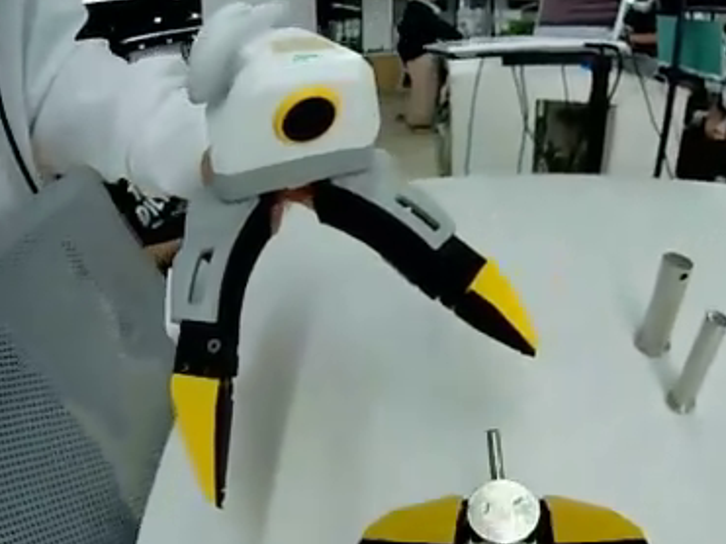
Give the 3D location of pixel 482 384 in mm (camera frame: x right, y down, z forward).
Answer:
(65, 63, 219)

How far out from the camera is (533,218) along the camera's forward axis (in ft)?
1.24

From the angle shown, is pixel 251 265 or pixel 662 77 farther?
pixel 662 77

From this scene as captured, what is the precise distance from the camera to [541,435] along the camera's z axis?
0.18 metres

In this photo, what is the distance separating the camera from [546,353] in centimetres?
22.8

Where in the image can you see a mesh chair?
(8,486)

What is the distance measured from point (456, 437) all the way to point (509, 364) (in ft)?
0.20

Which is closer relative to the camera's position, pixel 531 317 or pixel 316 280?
pixel 531 317

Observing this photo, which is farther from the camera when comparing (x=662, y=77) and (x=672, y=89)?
(x=662, y=77)

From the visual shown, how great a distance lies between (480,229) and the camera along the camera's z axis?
373 mm

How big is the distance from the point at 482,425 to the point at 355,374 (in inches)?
3.27

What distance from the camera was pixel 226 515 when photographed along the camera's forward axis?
0.18 meters

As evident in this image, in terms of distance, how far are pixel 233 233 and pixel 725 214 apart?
50.6 centimetres

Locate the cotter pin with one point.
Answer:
[496, 454]

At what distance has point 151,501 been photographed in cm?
18.8

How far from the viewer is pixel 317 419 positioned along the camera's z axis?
22.0 centimetres

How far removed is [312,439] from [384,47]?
18.394 ft

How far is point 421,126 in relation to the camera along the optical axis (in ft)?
11.90

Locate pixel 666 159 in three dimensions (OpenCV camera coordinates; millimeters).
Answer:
(1422, -607, 1581)
